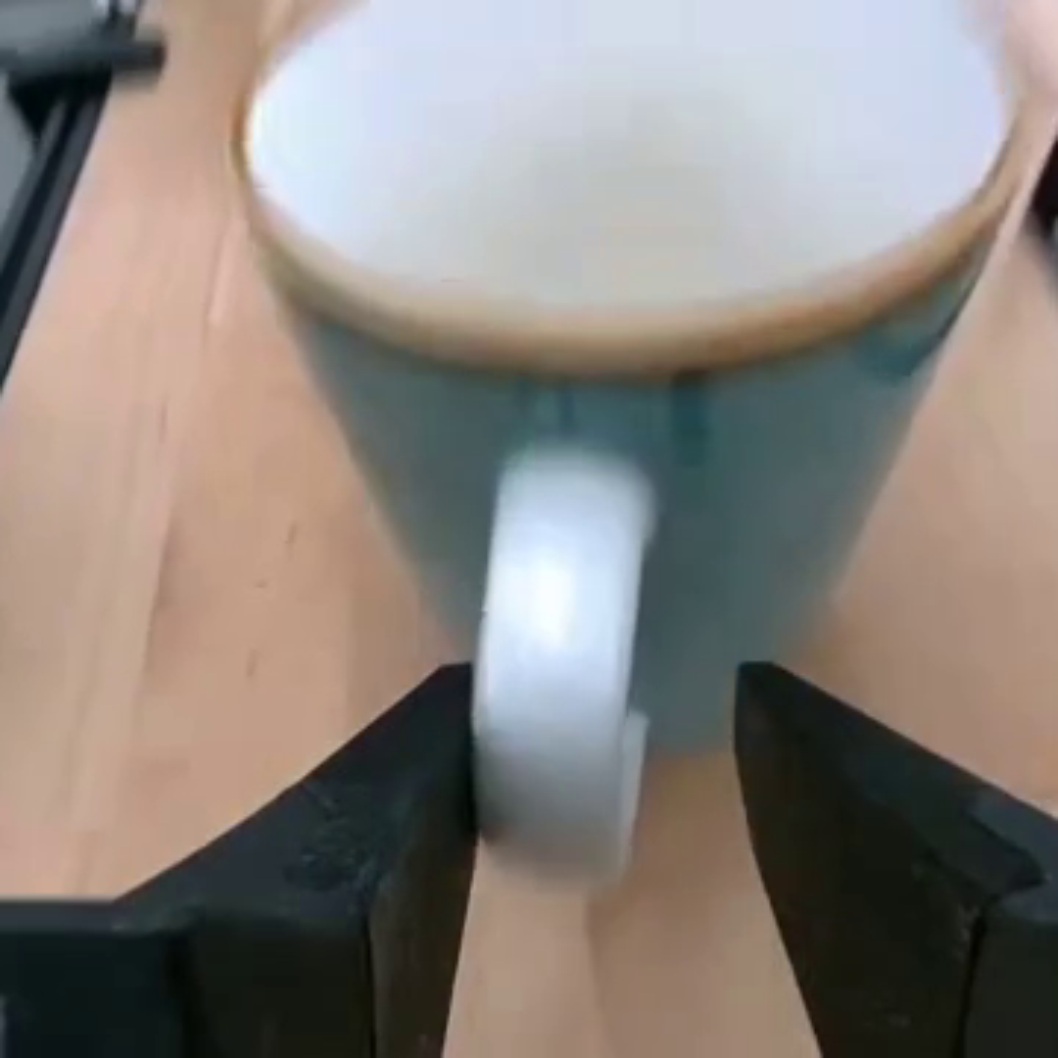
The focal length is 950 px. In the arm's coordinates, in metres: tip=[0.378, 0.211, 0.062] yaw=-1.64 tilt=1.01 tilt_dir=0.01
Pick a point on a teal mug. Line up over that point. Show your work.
Teal mug: pixel (621, 383)
Spot straight below the gripper: (618, 696)
Error right in the picture ≈ 0.003 m
Error up in the picture ≈ 0.018 m
Picture right, in the arm's axes = (cos(yaw), sin(yaw)) = (cos(-1.64), sin(-1.64)) = (-0.069, -0.998)
Picture up, in the arm's axes = (-sin(yaw), cos(yaw)) = (0.998, -0.069)
Move = error right × picture right + error up × picture up = 0.003 × (-0.069, -0.998) + 0.018 × (0.998, -0.069) = (0.018, -0.004) m
Target = tip + move = (0.378, 0.211) + (0.018, -0.004) = (0.396, 0.207) m
Distance to move = √(0.018² + (-0.004)²) = 0.018 m
Lined up before the move (within 0.02 m)? 0.018 < 0.02, so yes
